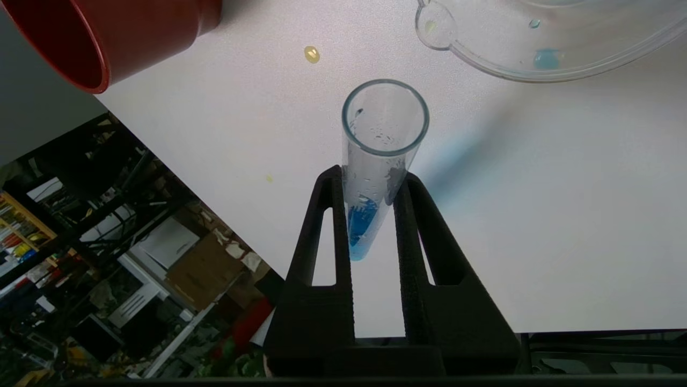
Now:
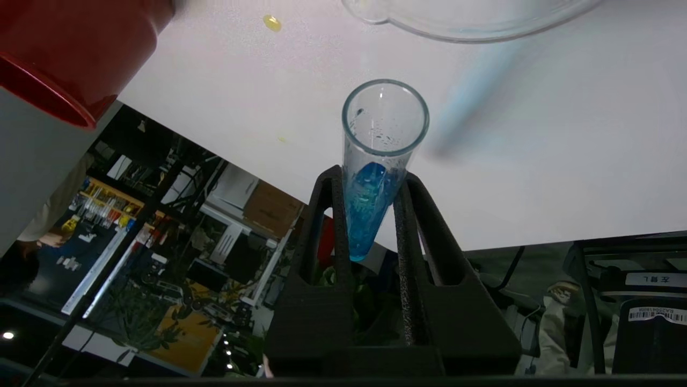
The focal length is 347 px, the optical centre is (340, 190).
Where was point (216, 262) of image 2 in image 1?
[113, 324]
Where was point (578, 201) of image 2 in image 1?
[545, 283]
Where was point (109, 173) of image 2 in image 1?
[30, 193]
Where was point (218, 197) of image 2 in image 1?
[144, 250]
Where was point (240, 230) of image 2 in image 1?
[156, 293]
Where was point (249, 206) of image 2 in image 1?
[175, 267]
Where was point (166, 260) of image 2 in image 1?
[53, 309]
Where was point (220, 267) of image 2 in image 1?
[117, 331]
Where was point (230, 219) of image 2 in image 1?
[149, 277]
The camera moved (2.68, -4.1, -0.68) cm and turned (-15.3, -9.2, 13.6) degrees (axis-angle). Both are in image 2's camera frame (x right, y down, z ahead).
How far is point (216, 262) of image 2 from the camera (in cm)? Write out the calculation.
Match in image 1: (113, 324)
Lens distortion: small
With the camera's turn undone = (113, 324) rotated by (15.3, 9.2, -13.6) degrees = (220, 255)
Shift in y = 255 - 262 = -7 px, too small to triangulate
Depth by eye ≈ 278.9 cm
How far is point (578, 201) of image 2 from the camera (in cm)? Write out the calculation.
Match in image 1: (545, 283)
Lens distortion: small
With the camera's turn undone = (545, 283) rotated by (15.3, 9.2, -13.6) degrees = (631, 132)
Shift in y = 132 - 201 = -69 px
Pixels from centre = 132 - 190 = -58 px
Depth = (focal length * move down - pixels from centre * move ahead) / shift = (347 * (-4.1) - (-58) * (-0.68)) / (-69) = (-1422.7 - 39.44) / (-69) = -1462.14 / (-69) = 21.2 cm
